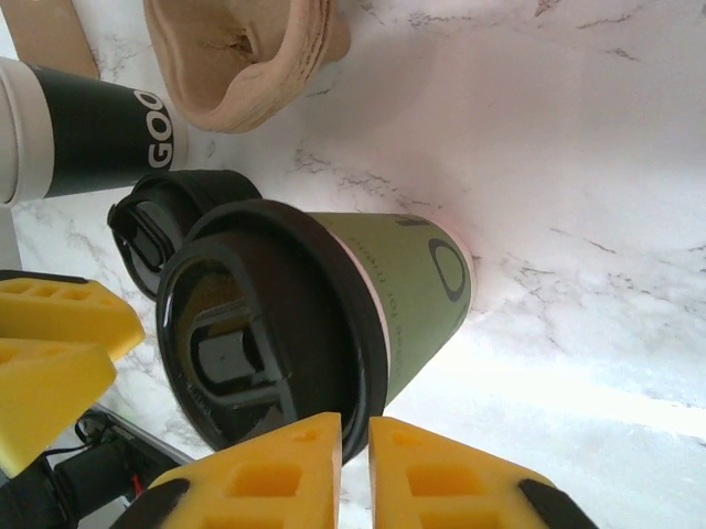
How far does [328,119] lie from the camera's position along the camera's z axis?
0.238 meters

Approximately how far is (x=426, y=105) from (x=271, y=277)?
0.441 ft

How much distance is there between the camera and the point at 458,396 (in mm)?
221

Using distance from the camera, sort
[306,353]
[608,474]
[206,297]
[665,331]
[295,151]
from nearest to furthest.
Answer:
[306,353], [206,297], [665,331], [608,474], [295,151]

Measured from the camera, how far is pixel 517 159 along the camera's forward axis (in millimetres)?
182

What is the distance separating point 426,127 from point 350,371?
13.7 centimetres

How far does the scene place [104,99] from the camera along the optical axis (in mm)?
268

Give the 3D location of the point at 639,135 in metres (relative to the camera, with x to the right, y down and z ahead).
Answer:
(0.104, -0.048, 0.156)

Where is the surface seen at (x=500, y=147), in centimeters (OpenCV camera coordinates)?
(6.3, -5.2, 18.6)

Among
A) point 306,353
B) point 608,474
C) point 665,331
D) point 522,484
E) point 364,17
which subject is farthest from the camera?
point 364,17

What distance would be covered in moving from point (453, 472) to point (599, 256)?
0.442 feet

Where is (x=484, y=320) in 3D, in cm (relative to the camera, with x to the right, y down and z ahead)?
(6.2, 2.5, 20.5)

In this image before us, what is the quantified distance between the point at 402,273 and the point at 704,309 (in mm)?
113

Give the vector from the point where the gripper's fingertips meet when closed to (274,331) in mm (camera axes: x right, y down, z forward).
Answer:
(-19, -21, 9)

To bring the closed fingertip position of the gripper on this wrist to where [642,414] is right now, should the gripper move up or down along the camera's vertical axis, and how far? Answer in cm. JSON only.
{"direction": "down", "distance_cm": 2.3}

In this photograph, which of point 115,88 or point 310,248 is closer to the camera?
point 310,248

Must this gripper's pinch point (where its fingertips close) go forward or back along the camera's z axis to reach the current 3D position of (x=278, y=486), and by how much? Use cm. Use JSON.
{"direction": "back", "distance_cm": 2.2}

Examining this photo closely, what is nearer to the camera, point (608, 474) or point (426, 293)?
point (426, 293)

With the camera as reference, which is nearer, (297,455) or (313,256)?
(297,455)

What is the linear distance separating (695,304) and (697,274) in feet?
0.036

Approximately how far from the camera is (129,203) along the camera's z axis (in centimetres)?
25.4

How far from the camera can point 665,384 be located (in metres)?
0.165

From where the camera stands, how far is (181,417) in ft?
1.319

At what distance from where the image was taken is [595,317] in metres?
0.176

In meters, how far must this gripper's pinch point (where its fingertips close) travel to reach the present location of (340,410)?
0.015

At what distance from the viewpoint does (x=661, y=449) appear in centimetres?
17.0

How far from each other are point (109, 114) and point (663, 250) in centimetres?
30.1
